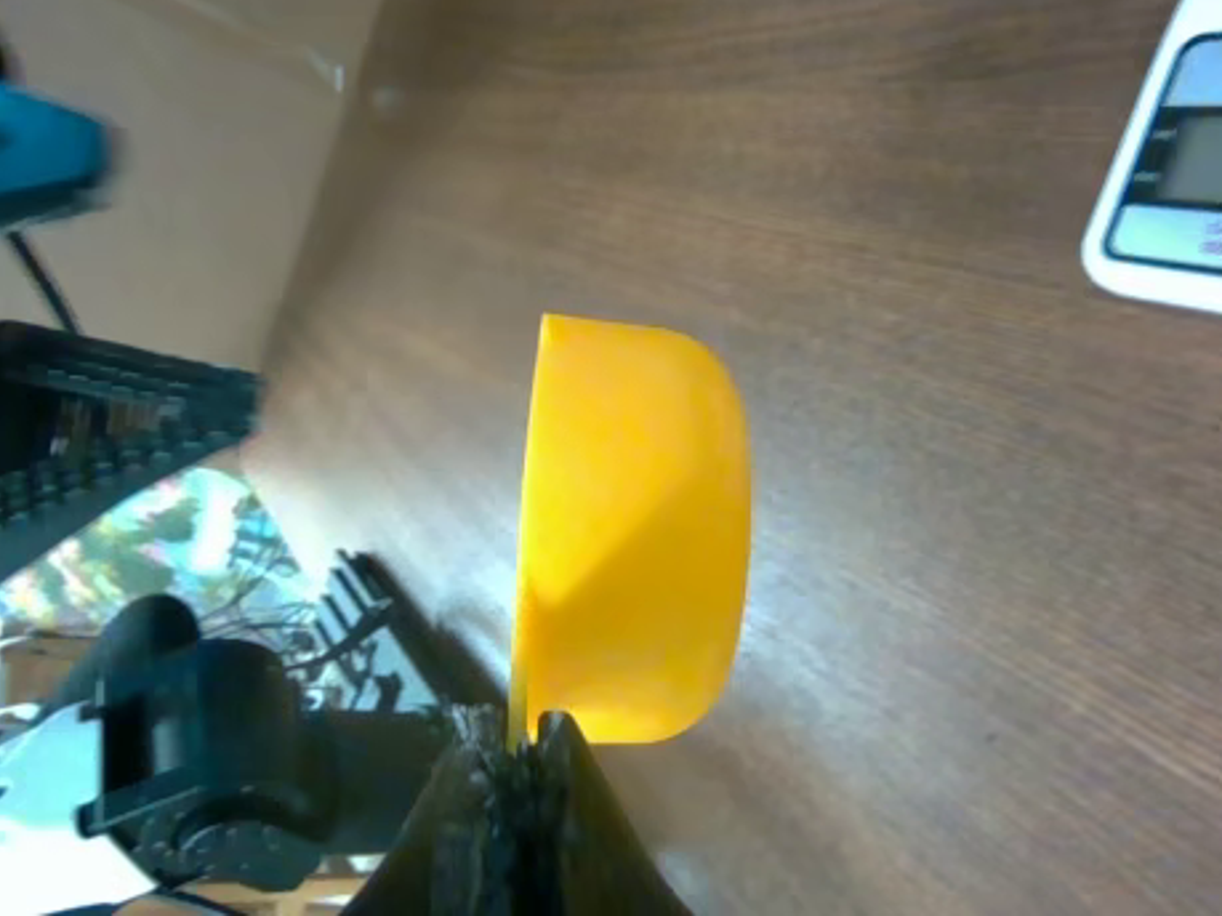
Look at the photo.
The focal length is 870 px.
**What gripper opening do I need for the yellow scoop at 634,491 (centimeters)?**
2.8 centimeters

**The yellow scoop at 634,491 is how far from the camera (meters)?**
0.104 meters

